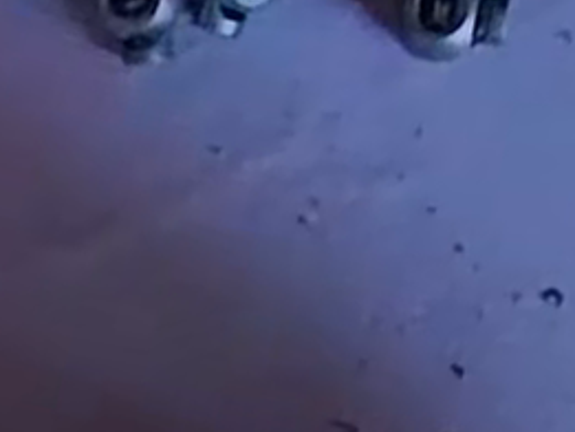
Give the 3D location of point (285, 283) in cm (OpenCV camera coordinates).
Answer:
(0.0, 1.2, 26.6)

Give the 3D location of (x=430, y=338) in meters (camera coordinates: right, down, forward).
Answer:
(0.024, 0.020, 0.258)

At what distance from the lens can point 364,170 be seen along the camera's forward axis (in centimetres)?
26.4

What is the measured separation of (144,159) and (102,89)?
0.015 m

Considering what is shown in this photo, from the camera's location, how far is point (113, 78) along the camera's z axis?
273 mm

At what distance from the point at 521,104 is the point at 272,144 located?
1.72 inches

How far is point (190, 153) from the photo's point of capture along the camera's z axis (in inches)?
10.67

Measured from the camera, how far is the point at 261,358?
0.266 metres

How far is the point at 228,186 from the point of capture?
26.9cm

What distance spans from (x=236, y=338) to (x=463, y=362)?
0.039 metres

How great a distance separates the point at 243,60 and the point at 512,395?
74mm

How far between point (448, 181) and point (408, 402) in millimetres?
38

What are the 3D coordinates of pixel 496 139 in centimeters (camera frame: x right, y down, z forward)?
(3.6, -1.3, 26.0)

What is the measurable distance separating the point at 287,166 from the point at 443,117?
0.028m

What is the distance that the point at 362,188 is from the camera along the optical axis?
264mm

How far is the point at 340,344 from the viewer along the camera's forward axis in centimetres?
26.2

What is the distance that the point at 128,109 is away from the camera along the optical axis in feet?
0.895

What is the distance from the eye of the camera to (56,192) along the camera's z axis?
27.4 centimetres
